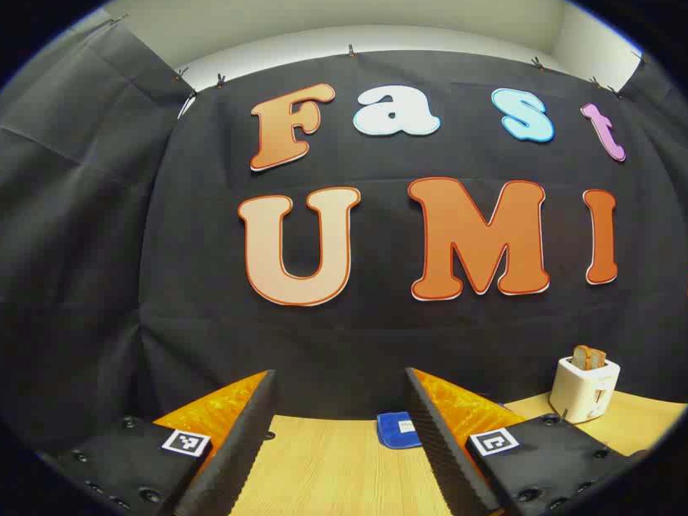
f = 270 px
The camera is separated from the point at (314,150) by 667 millimetres.
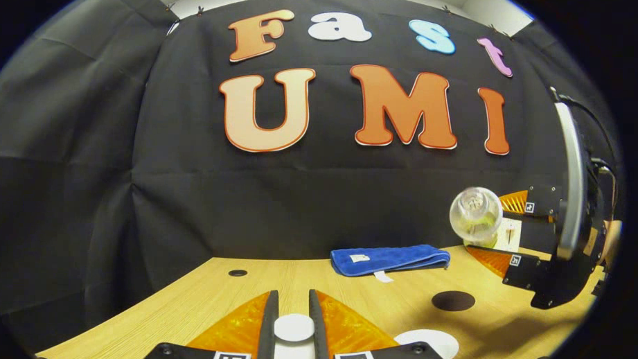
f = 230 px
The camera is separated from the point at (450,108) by 638 millimetres.
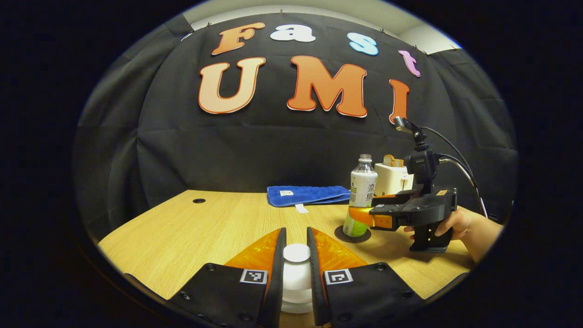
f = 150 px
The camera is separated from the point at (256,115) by 571 millimetres.
